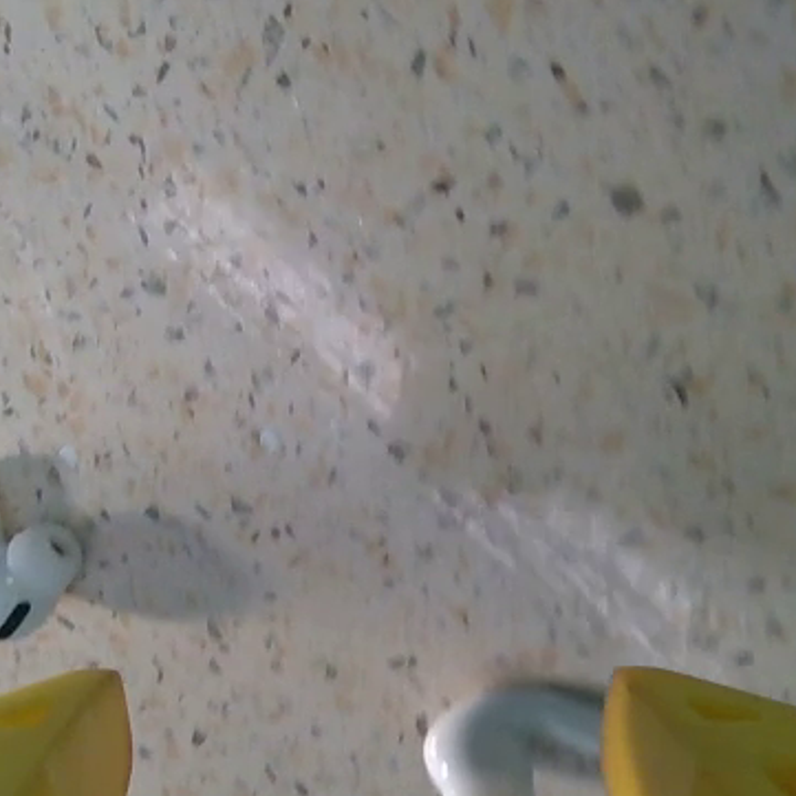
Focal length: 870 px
**Question:** How much do I need to move up or down, in my own frame, to center the gripper on the white stemmed earbud at pixel 477,748? Use m. A rough figure will do. Reply in plain English.
**Answer:** Move 0.04 metres down.

**Question:** The white stemmed earbud at pixel 477,748 sideways from the fingers: how far? Use m. A rough figure will do. Reply in plain English.
**Answer:** Estimate: 0.02 metres to the right.

**Question:** Does the TCP fall short of the white stemmed earbud at pixel 477,748 after 0.057 metres along its heading?
**Answer:** No

